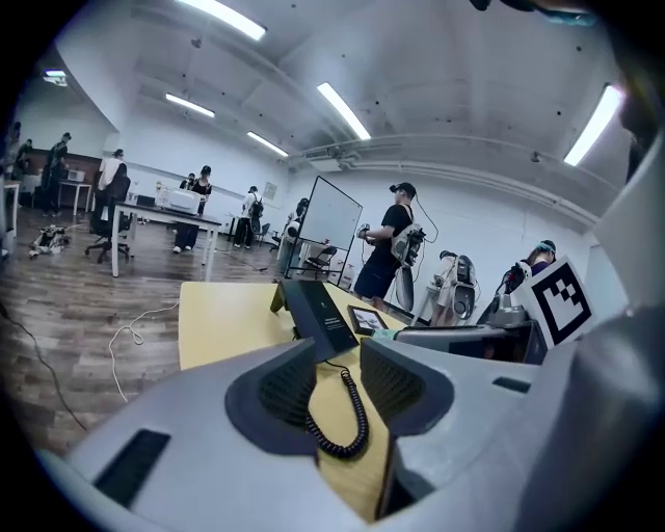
Operator: how far the surface at (237, 144) from the surface at (231, 316)
Round it.
Robot: Just about 562 centimetres.
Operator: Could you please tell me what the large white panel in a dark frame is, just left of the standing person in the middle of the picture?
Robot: A whiteboard on a stand.
Operator: what is distance between the surface at (219, 190) and the telephone at pixel (322, 317)
Round it.
Robot: My estimate is 530 centimetres.
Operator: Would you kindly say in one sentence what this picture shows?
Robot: It shows a wide-angle view from a gripper over a yellow table in a bright workroom with several people in the background.
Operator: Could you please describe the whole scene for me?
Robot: A gripper with dark pads is held over a yellow table, where a dark telephone-like device with a coiled black cord sits. Beyond it is a large room with a wood-look floor, white walls and long ceiling lights. Several people are standing around the room, some wearing caps and backpack-like gear, near tables and a whiteboard on a stand.
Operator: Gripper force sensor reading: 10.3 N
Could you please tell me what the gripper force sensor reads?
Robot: 10.3 N
Operator: If I'm looking through this camera, how far away is the telephone at pixel (322, 317)? Round it.
Robot: Looks like 31 centimetres.
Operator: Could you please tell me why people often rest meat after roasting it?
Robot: Resting helps the meat keep more of its juices when it is cut.
Operator: How far off is the surface at (219, 190) from whoever took this picture? Round it.
Robot: About 377 centimetres from the camera.
